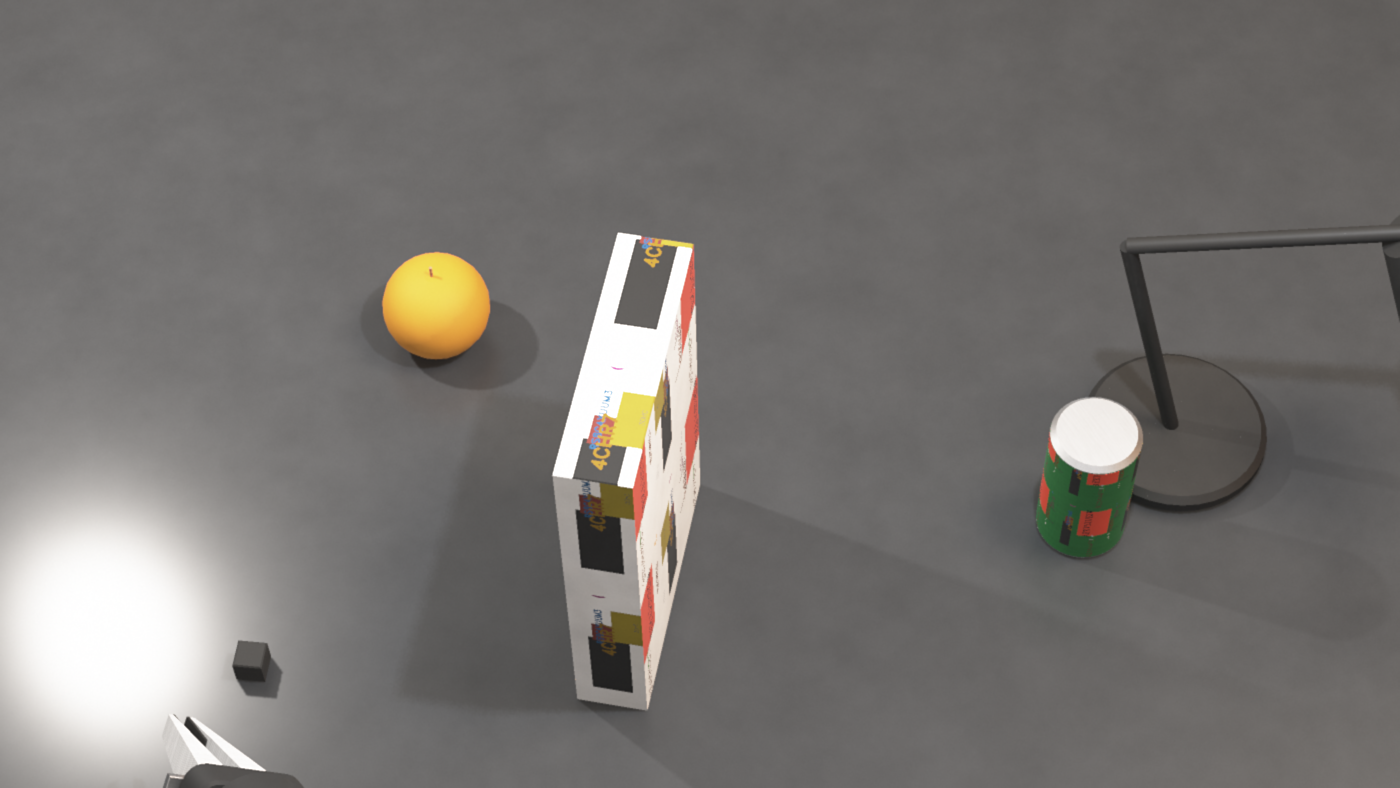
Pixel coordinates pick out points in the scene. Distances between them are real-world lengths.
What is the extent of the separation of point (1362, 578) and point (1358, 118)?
0.449m

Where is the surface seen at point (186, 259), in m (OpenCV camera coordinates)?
(-0.415, -0.109, 2.149)

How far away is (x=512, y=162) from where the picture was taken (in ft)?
7.224

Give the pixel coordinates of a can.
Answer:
(1088, 476)

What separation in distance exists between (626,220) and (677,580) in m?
0.345

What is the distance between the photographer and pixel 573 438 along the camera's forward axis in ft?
5.532

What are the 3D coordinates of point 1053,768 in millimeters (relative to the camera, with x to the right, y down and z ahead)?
(250, 264, 1876)

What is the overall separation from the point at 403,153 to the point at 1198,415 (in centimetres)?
68.8

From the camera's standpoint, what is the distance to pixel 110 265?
2.146 meters

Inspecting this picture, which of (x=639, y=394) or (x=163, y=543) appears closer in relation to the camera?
(x=639, y=394)

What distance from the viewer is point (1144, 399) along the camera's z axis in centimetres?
203.4

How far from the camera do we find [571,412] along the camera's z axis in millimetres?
1698

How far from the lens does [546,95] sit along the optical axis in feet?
7.360

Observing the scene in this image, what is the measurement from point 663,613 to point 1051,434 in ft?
1.005

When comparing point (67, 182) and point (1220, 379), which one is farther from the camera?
point (67, 182)

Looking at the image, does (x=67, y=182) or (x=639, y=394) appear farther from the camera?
(x=67, y=182)

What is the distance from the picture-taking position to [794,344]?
2.091 meters

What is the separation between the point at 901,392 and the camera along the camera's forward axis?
2.063m
